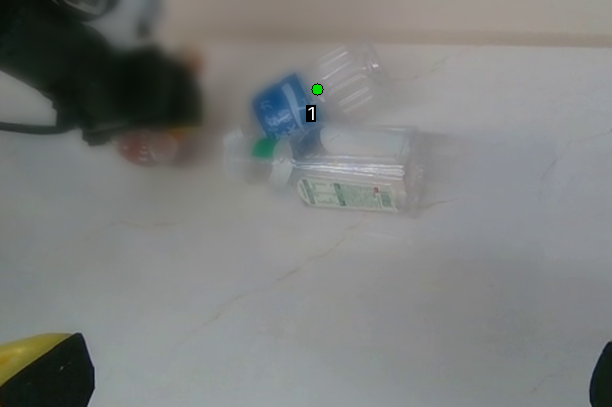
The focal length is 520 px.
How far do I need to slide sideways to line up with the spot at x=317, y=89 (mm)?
Probably 19 mm left.
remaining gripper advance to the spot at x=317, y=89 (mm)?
361 mm ahead.
